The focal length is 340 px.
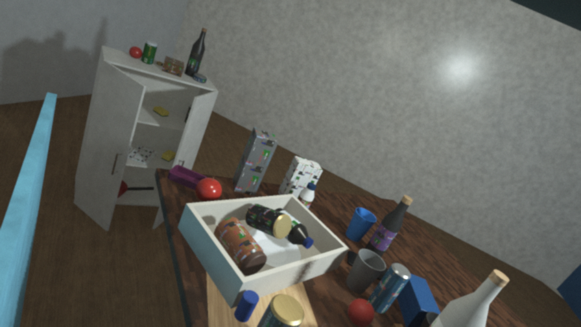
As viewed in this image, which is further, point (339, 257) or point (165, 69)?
point (165, 69)

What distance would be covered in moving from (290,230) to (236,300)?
26.9 centimetres

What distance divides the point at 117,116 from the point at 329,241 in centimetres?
137.4

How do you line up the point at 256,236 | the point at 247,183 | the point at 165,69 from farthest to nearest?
the point at 165,69, the point at 247,183, the point at 256,236

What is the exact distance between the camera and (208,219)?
2.930 feet

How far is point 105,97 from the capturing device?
179.0 centimetres

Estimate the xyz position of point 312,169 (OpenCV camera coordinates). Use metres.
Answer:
(0.077, 0.019, 1.163)

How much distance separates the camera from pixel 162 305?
1.720 metres

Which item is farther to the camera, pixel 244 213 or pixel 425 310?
pixel 244 213

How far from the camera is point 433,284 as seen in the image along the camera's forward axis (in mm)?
1126

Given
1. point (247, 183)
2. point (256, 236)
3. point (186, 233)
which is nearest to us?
point (186, 233)

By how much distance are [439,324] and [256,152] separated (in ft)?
2.183

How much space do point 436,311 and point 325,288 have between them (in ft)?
0.947

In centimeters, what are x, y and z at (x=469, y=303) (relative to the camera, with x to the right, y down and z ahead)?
(35.4, 27.7, 67.5)

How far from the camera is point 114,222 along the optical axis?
208.4cm

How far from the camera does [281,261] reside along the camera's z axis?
0.891m

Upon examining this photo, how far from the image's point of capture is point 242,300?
2.207 ft

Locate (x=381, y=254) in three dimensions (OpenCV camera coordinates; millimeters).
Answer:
(297, 297, 1107)

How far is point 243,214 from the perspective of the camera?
0.977 metres

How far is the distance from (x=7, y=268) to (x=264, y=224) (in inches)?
21.32

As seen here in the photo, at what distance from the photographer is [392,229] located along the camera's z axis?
3.492ft

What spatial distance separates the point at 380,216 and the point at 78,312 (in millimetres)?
1403
